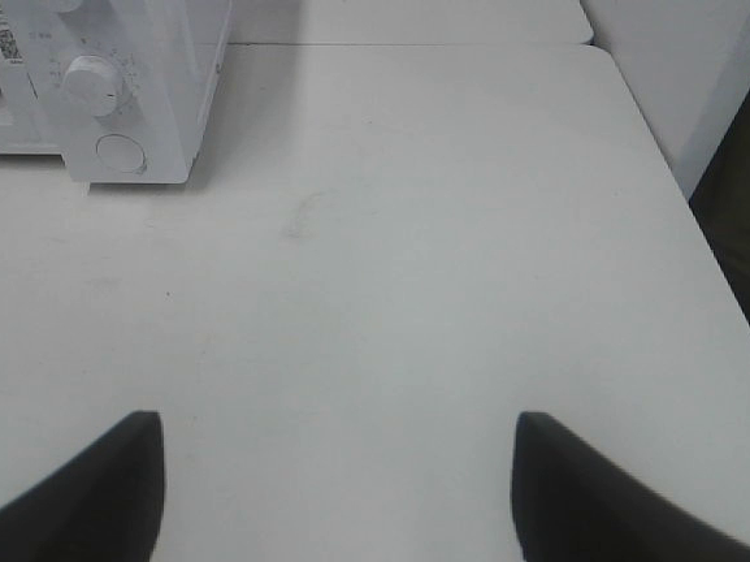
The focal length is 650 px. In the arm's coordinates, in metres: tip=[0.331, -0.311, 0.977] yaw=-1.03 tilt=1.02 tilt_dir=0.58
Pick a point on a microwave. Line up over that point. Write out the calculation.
Microwave: pixel (121, 91)
Going straight down, the gripper lands: below the image
Error right in the image ≈ -0.154 m
Error up in the image ≈ 0.334 m
Image right, in the arm's axes = (cos(yaw), sin(yaw)) = (cos(-1.03), sin(-1.03)) = (0.515, -0.857)
Image up, in the arm's axes = (-sin(yaw), cos(yaw)) = (0.857, 0.515)
Move = error right × image right + error up × image up = -0.154 × (0.515, -0.857) + 0.334 × (0.857, 0.515) = (0.207, 0.304) m
Goal = tip + move = (0.331, -0.311) + (0.207, 0.304) = (0.538, -0.007) m
Length of the move = √(0.207² + 0.304²) = 0.368 m
Lined up before moving (within 0.02 m)? 0.368 ≥ 0.02, so no
